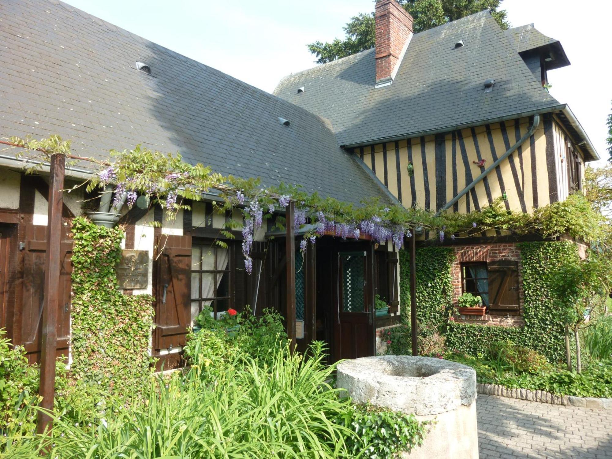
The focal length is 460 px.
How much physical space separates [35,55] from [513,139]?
26.2 feet

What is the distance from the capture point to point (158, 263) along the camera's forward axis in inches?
210

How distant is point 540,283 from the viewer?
7.91 meters

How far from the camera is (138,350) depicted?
4.95m

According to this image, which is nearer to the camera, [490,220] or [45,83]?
[45,83]

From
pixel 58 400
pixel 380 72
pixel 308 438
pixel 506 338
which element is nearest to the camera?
pixel 308 438

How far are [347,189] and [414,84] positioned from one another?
4045 millimetres

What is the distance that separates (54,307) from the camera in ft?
10.8

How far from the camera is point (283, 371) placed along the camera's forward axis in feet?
12.0

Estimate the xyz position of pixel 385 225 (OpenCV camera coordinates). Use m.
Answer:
(1.19, -0.06, 6.91)

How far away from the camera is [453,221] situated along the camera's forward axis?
28.0 ft

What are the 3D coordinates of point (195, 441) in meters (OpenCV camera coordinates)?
(-0.62, 1.20, 2.60)

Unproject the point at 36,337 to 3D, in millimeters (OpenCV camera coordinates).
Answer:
(-2527, 1009, 4297)

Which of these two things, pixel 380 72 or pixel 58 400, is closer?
pixel 58 400

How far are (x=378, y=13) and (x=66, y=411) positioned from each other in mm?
11463

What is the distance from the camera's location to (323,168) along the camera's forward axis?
8930 mm

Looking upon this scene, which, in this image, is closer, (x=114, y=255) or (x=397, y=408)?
(x=397, y=408)

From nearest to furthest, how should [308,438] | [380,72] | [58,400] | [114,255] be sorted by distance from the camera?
1. [308,438]
2. [58,400]
3. [114,255]
4. [380,72]

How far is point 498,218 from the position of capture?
8.38 meters

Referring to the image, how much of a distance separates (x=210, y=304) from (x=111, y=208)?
1.93 m

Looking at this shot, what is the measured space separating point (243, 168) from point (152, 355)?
9.87 ft

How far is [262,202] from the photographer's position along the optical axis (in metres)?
4.92

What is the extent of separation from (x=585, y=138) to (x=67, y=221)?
9671 millimetres
